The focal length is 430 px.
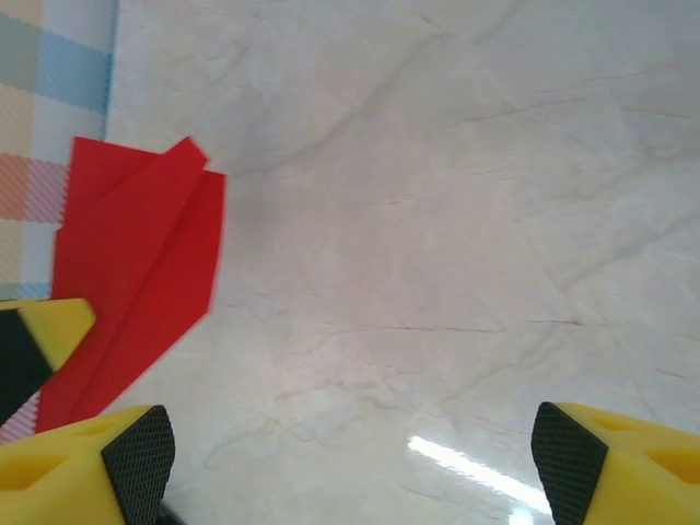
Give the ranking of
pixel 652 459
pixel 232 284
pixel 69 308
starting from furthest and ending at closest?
pixel 232 284 > pixel 69 308 > pixel 652 459

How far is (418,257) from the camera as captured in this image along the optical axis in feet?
0.872

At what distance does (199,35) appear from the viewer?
0.445 metres

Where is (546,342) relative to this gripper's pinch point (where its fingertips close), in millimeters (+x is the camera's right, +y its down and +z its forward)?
(100, 5, 123)

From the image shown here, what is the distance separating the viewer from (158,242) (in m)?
0.256

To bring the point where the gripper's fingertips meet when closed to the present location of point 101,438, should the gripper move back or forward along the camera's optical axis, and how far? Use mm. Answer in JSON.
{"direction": "back", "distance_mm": 19}

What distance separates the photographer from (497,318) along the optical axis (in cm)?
23.2

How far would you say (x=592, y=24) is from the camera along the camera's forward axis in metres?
0.206

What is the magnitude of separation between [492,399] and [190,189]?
8.45 inches

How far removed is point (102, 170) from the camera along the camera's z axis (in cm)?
24.6

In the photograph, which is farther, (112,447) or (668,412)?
(668,412)

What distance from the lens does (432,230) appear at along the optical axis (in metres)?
0.260

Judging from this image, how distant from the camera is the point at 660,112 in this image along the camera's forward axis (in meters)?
0.188

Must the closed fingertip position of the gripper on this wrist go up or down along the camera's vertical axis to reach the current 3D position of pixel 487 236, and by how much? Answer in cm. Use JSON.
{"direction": "up", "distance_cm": 5.0}

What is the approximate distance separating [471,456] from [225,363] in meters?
0.239

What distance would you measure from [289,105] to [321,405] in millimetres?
237

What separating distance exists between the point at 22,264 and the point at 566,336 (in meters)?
0.681

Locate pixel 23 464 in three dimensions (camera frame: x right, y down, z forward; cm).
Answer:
(-5.3, 3.3, 7.0)

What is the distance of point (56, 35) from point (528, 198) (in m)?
0.674

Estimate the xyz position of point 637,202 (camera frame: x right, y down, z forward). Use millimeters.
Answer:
(132, -28, 192)

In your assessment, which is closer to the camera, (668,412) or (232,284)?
(668,412)

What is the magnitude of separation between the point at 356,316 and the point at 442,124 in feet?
0.447

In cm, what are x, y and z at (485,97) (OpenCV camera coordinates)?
(7.9, -9.4, 24.1)

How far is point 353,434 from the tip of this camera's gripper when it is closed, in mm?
217

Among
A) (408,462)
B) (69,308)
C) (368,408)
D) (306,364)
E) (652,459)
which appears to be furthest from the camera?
(306,364)

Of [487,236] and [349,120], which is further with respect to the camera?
[349,120]

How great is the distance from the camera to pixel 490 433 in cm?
23.2
